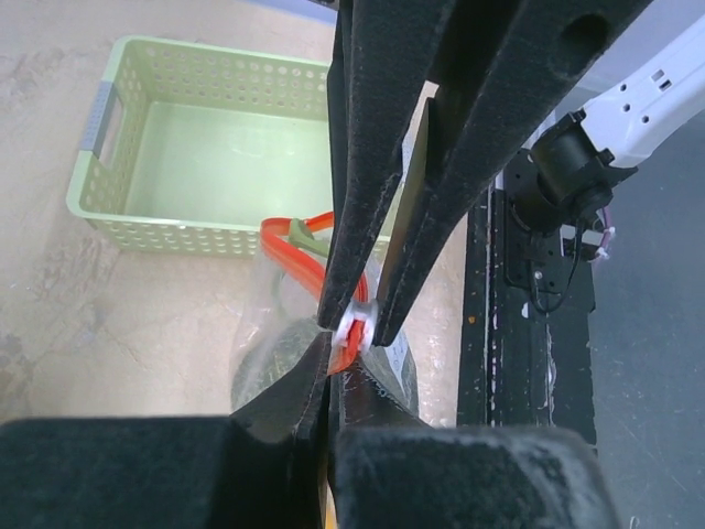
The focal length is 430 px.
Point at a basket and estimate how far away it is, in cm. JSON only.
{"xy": [204, 143], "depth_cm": 48.4}
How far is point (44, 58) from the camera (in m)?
0.490
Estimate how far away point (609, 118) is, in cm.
37.4
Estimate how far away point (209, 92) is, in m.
0.482
